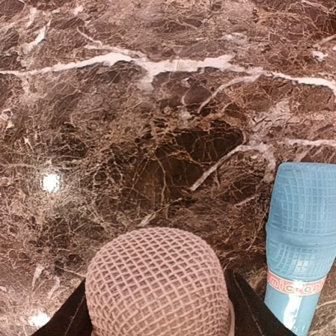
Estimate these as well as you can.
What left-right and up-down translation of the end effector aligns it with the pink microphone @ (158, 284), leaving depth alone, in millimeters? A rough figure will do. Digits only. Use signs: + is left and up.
+1, +28
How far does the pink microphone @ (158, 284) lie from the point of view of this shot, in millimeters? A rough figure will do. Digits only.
64
